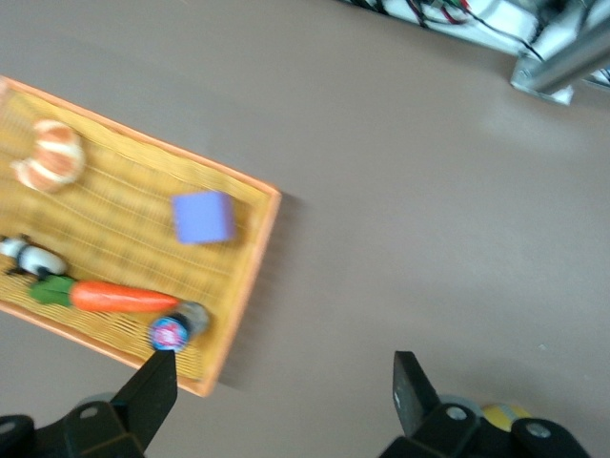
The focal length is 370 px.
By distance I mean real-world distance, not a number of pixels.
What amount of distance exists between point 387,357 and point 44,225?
0.531 metres

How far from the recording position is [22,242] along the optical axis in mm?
512

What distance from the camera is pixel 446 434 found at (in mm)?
95

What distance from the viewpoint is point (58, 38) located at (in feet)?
1.737

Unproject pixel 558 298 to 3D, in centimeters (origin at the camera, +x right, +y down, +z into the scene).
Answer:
(35.5, 9.2, 51.9)

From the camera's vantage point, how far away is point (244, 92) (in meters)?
0.525

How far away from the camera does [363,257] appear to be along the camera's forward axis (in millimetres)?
525

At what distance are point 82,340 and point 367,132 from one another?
470 mm

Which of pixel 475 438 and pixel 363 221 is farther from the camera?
pixel 363 221

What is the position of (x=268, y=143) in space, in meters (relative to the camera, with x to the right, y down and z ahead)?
(-0.056, -0.127, 0.525)

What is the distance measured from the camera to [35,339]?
1.766 feet

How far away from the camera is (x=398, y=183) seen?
1.711 feet

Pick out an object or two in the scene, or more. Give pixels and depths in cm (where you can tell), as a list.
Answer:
- carrot [119, 296]: 50.4 cm
- flat yellow-orange tray [248, 286]

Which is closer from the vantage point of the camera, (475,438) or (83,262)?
(475,438)

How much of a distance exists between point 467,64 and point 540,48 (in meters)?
0.093

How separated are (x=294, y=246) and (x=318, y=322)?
0.372 feet

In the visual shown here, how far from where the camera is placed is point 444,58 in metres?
0.517
